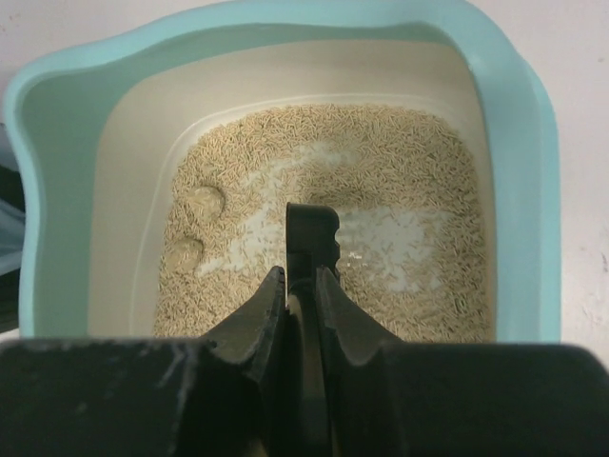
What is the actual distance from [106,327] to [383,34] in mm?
300

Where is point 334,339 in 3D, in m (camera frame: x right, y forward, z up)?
(0.006, 0.079, -0.023)

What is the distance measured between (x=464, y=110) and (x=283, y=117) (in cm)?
14.9

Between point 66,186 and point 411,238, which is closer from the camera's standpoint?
point 66,186

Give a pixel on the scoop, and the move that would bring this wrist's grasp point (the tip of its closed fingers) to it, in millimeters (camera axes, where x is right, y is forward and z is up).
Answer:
(312, 233), offset (5, 29, 16)

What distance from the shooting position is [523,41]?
28.1 cm

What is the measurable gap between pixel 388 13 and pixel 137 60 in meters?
0.144

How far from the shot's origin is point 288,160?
0.332m

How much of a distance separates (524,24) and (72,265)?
38.3cm

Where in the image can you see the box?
[518,189]

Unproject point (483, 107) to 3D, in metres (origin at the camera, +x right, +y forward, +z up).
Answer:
(0.065, 0.134, 0.045)

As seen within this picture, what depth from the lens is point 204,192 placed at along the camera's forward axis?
1.146ft

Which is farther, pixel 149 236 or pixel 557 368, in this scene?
pixel 149 236

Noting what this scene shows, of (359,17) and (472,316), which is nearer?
(359,17)

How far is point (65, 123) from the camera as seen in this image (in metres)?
0.234

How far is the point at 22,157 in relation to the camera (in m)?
0.215

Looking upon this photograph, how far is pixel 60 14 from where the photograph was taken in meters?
0.421

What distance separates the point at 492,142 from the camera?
13.9 centimetres

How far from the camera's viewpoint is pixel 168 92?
29.1 cm
